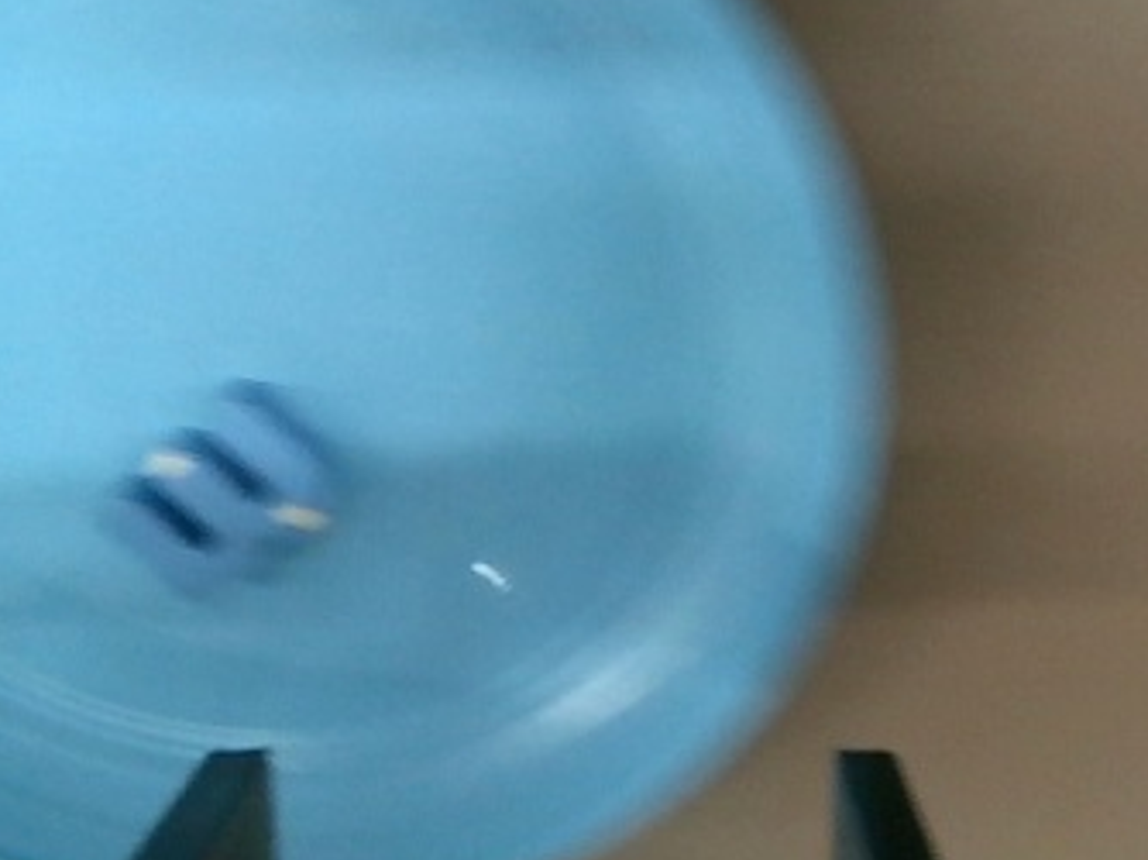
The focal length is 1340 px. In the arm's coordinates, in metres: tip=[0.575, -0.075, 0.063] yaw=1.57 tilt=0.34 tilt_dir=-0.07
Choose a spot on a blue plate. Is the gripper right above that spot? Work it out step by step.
Blue plate: pixel (194, 252)
Where the gripper would land: (579, 539)
Error right in the picture: about -0.056 m
Error up in the picture: about 0.050 m
Picture right, in the arm's axes = (cos(yaw), sin(yaw)) = (cos(1.57), sin(1.57)) = (0.001, 1.000)
Picture up, in the arm's axes = (-sin(yaw), cos(yaw)) = (-1.000, 0.001)
Move = error right * picture right + error up * picture up = -0.056 * (0.001, 1.000) + 0.050 * (-1.000, 0.001) = (-0.050, -0.056) m
New position = tip + move = (0.575, -0.075) + (-0.050, -0.056) = (0.525, -0.131) m
Distance to move = sqrt((-0.050)^2 + (-0.056)^2) = 0.075 m
Lined up (within 0.02 m)? 0.075 >= 0.02, so no
